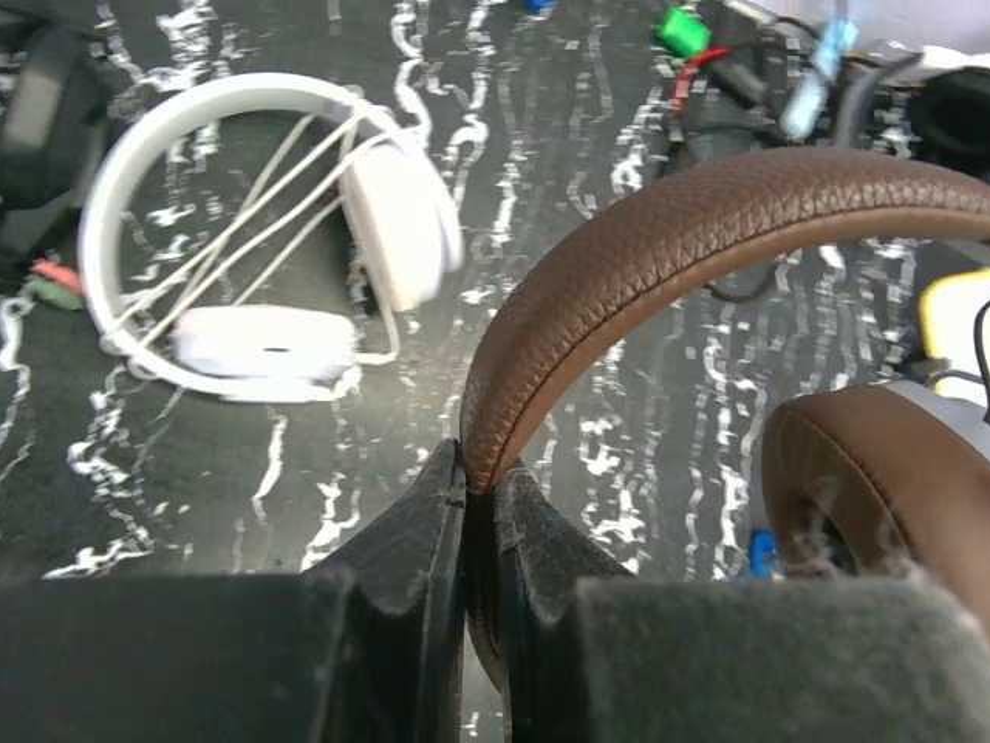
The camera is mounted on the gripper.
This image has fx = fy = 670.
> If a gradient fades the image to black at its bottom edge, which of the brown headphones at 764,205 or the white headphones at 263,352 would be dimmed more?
the white headphones
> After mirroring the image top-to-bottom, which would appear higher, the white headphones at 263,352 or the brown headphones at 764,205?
the white headphones
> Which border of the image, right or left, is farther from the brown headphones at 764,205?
left
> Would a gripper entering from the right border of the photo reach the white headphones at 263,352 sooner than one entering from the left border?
no
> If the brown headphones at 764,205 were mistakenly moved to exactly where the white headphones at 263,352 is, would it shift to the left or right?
left
